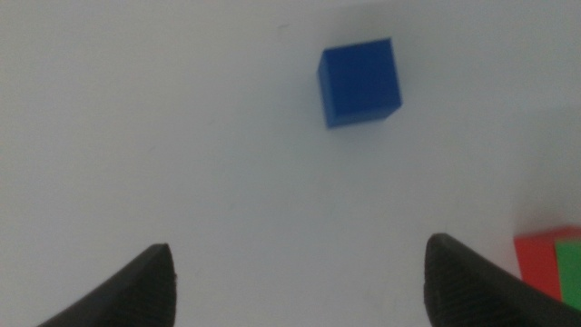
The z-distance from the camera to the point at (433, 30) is 35.3cm.
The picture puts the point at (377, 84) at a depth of 29.4cm.
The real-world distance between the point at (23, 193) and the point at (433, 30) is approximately 36.1cm.
